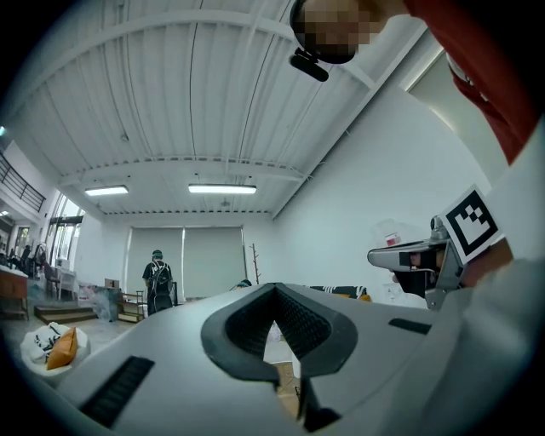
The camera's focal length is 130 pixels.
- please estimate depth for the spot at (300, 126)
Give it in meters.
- 1.565 m
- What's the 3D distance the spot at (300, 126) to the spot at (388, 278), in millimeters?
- 2073 mm
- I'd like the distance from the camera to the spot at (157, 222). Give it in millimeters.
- 2682 mm
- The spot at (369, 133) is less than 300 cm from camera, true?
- yes
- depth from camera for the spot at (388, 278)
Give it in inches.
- 34.6 in
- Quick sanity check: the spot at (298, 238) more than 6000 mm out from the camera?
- no
